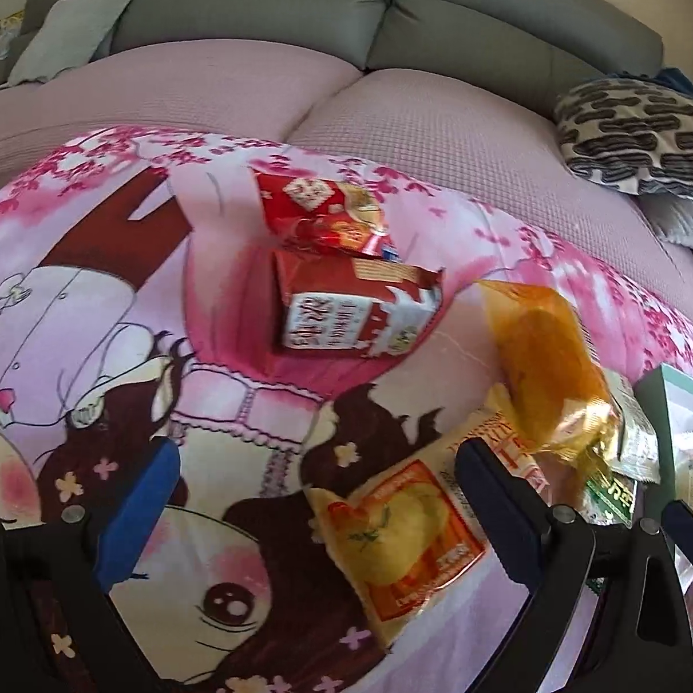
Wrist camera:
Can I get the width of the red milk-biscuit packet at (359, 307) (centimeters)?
4.3 cm

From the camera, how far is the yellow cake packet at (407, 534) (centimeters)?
9.9 cm

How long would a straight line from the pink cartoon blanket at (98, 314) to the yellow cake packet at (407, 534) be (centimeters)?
16.1 cm

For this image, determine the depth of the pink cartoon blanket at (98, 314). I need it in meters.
0.146 m

